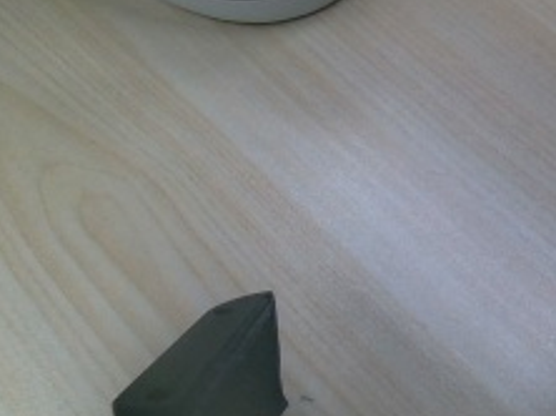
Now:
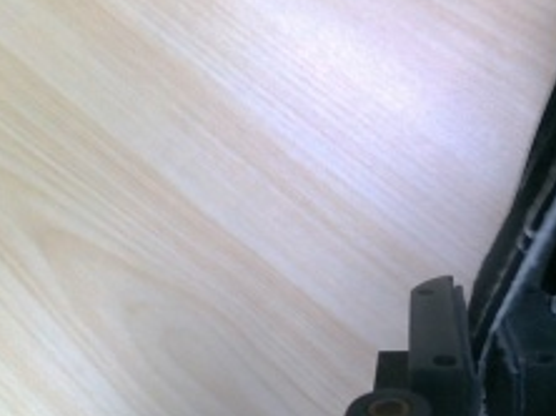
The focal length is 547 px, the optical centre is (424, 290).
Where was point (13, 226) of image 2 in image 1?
out of view
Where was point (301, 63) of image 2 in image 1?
out of view
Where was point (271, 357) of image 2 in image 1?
[207, 241]
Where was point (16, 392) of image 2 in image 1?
out of view
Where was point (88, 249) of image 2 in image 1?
[13, 98]
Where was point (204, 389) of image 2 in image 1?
[113, 271]
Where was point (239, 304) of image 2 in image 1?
[180, 177]
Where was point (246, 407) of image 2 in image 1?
[162, 297]
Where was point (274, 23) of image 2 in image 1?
out of view
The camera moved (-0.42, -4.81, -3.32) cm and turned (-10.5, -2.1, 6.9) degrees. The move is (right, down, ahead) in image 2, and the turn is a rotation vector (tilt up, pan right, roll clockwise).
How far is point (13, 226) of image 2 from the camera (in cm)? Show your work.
Same point in image 1: out of view, so can't triangulate
Depth ≈ 16.5 cm
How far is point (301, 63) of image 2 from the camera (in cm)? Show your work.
Same point in image 1: out of view, so can't triangulate
Depth ≈ 16.4 cm
